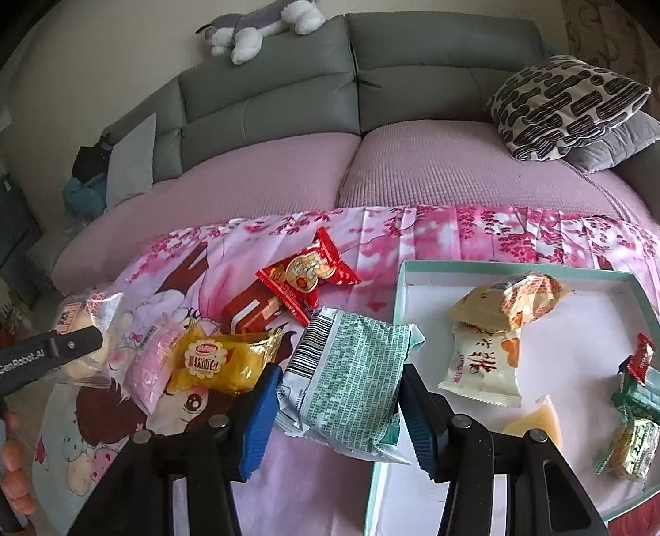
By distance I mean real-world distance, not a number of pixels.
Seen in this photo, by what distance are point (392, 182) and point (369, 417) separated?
16.49 inches

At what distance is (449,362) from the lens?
18.9 cm

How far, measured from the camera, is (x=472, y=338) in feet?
0.60

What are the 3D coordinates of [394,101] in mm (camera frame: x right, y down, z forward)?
(206, -556, 761)

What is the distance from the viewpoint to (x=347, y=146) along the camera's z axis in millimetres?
762

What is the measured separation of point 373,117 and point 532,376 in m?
0.89

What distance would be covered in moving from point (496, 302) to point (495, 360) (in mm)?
42

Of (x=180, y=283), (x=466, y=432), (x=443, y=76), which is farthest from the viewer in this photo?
(x=443, y=76)

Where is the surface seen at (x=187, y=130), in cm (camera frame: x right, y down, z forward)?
(-63.6, -64.0, 99.4)

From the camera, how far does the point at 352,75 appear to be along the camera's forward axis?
0.80 m

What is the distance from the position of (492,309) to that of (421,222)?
19.3 centimetres

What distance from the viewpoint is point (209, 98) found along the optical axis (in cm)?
93.2

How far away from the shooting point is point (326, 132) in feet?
2.83

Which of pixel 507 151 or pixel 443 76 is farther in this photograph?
pixel 443 76

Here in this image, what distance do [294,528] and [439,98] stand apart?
1.01 metres

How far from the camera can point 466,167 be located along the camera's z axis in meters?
0.43

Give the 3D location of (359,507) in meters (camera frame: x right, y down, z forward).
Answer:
(0.019, 0.155, 0.125)

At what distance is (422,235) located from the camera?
1.016 feet

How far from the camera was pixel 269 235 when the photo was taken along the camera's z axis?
375 millimetres

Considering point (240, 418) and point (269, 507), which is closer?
point (240, 418)

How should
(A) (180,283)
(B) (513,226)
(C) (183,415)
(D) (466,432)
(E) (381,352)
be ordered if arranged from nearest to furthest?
(D) (466,432), (E) (381,352), (C) (183,415), (B) (513,226), (A) (180,283)

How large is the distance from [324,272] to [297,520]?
206 millimetres

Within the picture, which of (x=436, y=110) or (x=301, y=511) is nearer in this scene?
(x=301, y=511)
